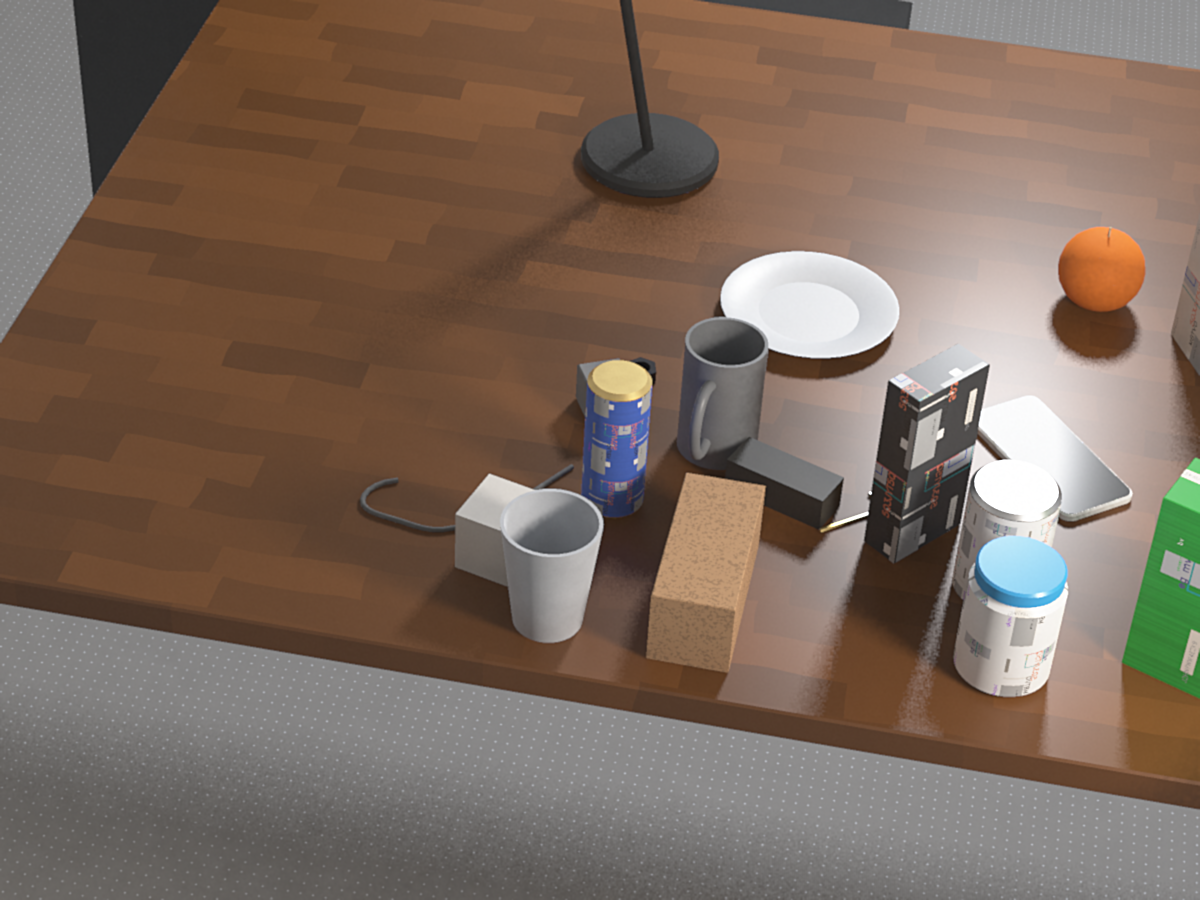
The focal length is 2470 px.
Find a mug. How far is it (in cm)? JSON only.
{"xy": [720, 389], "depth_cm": 208.8}
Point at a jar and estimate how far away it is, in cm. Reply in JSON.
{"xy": [1011, 616], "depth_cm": 188.4}
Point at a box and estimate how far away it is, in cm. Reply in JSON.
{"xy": [925, 452], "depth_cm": 199.7}
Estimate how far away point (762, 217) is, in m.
2.45
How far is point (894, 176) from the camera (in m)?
2.52
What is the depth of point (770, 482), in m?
2.09
